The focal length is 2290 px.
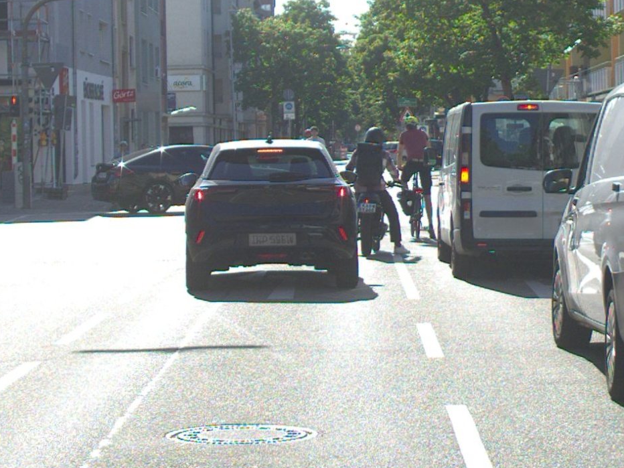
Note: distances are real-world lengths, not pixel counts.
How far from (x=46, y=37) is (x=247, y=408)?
2097 inches

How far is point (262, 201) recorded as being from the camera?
23.1 metres

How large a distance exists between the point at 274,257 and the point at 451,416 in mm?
10671

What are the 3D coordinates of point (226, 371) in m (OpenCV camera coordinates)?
(-0.56, 0.89, 14.98)

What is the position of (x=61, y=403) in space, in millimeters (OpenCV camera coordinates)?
(-1442, 968, 13278)

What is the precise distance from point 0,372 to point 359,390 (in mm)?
2768

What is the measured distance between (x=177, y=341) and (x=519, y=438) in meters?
6.10

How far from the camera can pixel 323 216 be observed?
23118mm

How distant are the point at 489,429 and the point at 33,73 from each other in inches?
2139

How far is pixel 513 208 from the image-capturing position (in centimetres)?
2461

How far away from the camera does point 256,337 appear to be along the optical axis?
17.6 m

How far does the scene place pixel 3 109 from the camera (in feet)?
214

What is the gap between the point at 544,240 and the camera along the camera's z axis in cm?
2458

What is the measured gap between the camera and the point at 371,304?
20849 mm

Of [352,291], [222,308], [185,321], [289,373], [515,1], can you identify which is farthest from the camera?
[515,1]

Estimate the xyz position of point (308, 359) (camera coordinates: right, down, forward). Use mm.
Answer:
(-26, 853, 15789)

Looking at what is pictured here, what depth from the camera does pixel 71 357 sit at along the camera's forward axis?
16217 mm

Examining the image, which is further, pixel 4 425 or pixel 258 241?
pixel 258 241

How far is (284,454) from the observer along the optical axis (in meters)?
11.0

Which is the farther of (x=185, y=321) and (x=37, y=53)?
(x=37, y=53)

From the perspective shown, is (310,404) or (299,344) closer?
(310,404)

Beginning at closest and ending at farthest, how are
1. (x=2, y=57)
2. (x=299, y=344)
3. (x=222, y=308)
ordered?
1. (x=299, y=344)
2. (x=222, y=308)
3. (x=2, y=57)

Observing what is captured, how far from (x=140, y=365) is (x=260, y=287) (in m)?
7.89
